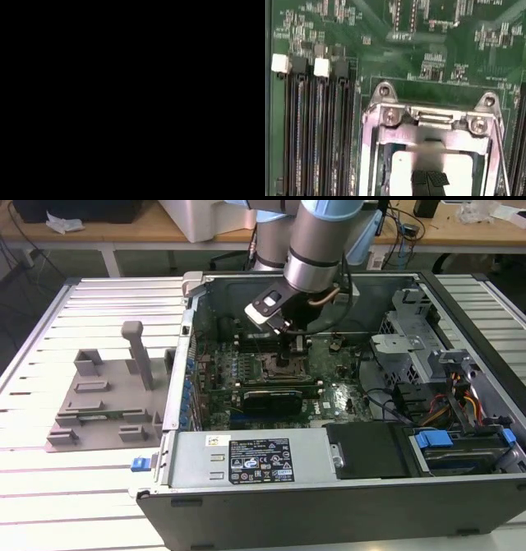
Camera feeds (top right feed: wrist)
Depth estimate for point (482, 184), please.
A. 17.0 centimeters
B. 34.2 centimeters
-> A
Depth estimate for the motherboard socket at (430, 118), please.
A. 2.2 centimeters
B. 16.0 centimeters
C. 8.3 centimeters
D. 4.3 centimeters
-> B
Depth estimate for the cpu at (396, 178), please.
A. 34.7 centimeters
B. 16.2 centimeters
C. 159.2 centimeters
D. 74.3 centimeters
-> B
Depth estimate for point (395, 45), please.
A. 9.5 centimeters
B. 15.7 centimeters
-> B
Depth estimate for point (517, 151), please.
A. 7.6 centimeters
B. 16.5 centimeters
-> B
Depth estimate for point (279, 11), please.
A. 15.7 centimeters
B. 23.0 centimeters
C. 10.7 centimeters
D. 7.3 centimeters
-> A
